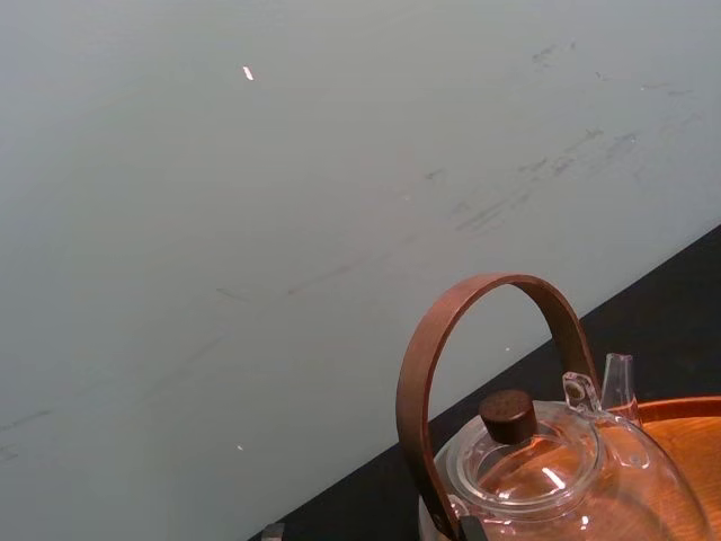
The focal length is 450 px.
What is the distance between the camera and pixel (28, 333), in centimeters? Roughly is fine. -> Roughly 36 centimeters from the viewpoint.
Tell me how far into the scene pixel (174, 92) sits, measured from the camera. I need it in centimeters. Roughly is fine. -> About 35 centimeters.
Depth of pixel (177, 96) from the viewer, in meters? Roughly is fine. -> 0.35 meters, roughly.
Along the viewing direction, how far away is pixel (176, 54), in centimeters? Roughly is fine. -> The camera is 34 centimeters from pixel (176, 54).
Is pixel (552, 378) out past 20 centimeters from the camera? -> yep
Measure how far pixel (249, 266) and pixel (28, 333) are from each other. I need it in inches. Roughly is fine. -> Around 7 inches.
